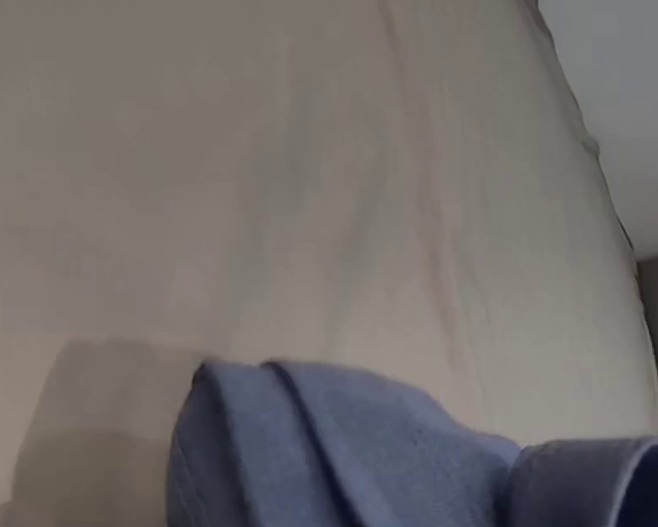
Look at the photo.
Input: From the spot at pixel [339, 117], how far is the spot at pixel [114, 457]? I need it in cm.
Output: Straight line: 19.3cm.
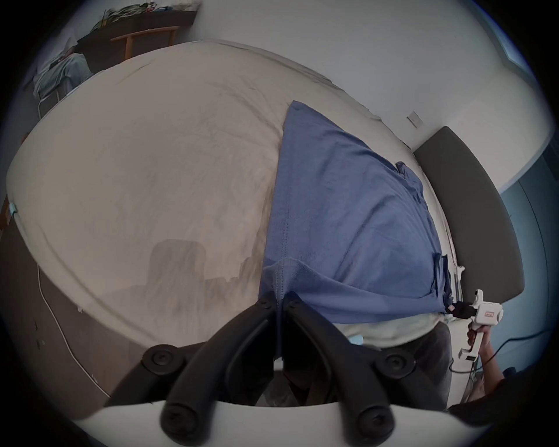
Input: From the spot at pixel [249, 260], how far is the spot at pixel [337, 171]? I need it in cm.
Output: Straight line: 22.3cm.
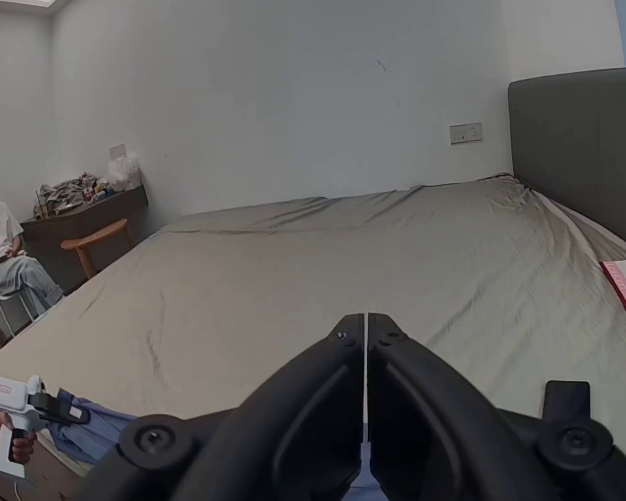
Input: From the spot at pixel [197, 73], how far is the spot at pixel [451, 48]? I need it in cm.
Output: Straight line: 140.3cm.
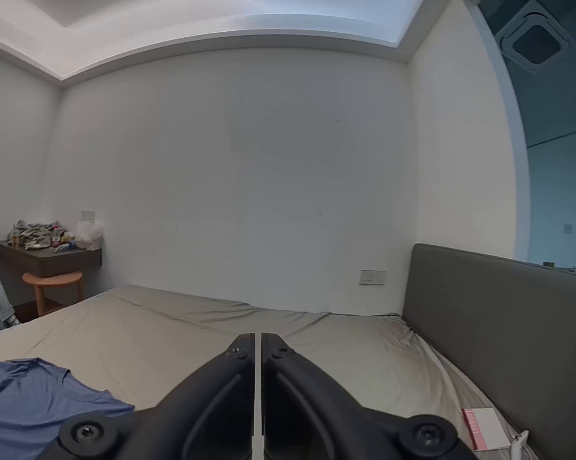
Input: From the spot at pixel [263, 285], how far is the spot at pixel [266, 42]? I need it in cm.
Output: Straight line: 174.1cm.
